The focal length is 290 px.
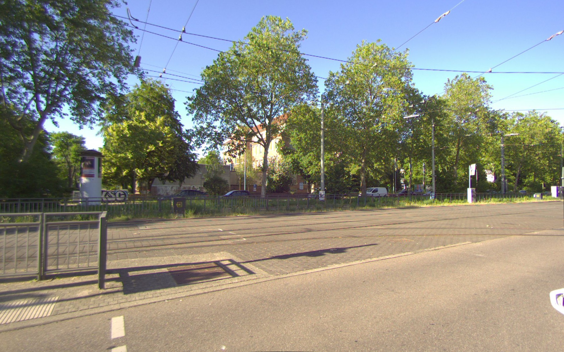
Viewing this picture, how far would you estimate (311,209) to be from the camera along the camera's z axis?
1603 centimetres

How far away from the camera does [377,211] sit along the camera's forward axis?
15491 millimetres

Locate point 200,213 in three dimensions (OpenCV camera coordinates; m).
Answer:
(-3.88, 1.56, 13.47)

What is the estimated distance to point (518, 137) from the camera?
180ft

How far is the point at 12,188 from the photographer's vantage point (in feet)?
55.2

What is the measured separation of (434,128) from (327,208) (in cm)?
3316

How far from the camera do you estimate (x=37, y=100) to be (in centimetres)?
2042

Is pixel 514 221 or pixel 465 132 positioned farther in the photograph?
pixel 465 132

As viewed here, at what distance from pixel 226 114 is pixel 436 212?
2329 centimetres

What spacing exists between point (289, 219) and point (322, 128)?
867 inches

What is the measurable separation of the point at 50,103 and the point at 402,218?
950 inches

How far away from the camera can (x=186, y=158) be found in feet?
141

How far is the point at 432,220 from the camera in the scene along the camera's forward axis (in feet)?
37.7

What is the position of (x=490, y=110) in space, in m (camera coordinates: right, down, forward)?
(30.41, -9.63, 42.72)

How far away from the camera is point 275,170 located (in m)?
48.5

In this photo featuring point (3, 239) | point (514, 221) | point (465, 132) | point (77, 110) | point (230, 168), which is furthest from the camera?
point (230, 168)

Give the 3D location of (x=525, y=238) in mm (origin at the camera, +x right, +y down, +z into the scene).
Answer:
(6457, 1549, 7733)

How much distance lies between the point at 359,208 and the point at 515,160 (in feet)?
189

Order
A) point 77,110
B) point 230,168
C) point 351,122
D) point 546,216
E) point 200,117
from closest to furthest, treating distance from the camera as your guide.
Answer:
point 546,216 → point 77,110 → point 200,117 → point 351,122 → point 230,168

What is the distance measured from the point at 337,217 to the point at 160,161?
29.6 metres

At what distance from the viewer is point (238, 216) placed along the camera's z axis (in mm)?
12838

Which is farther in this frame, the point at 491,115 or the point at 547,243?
the point at 491,115

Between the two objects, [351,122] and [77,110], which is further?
[351,122]
